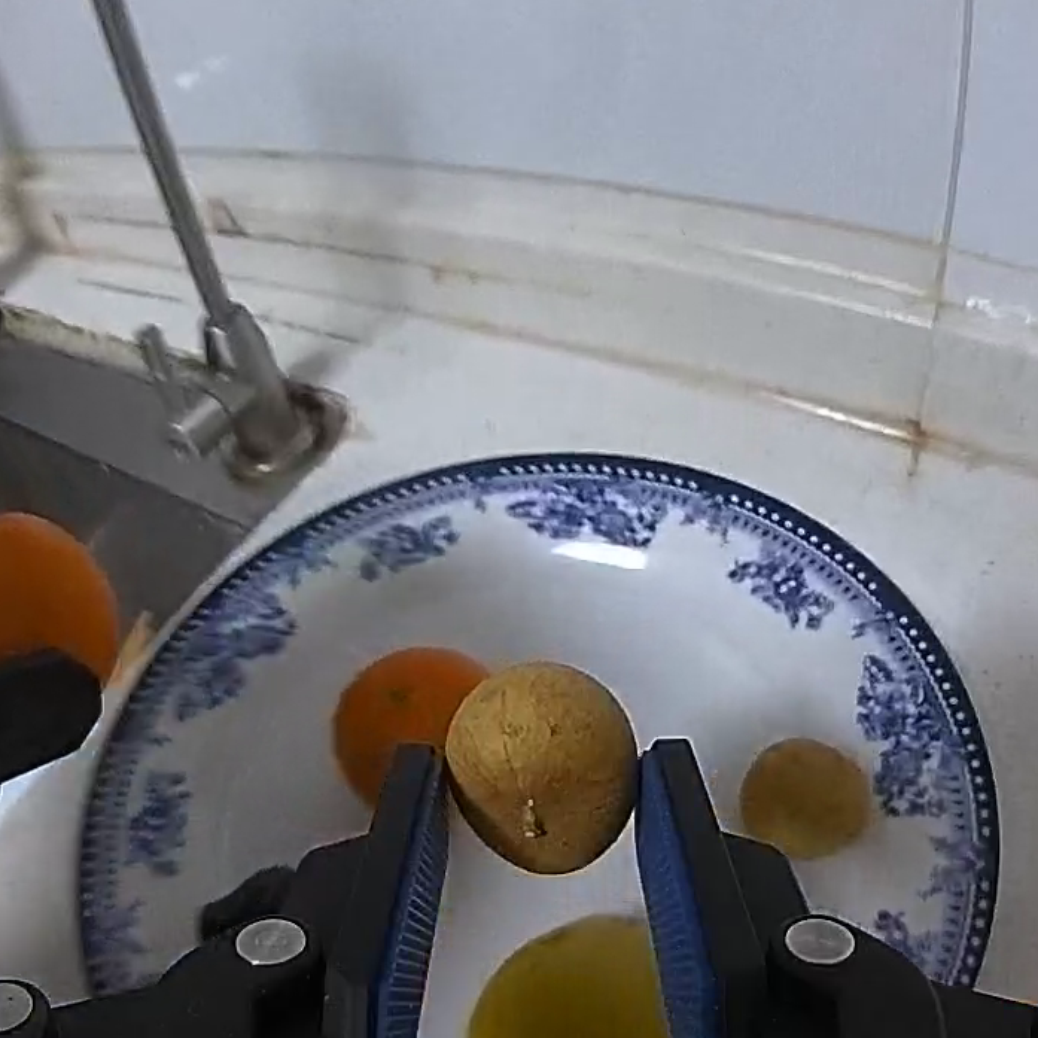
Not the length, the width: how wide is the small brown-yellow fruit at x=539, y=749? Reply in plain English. That'd be about 26mm.
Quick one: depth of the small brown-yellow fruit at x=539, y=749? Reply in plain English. It's about 108mm away.
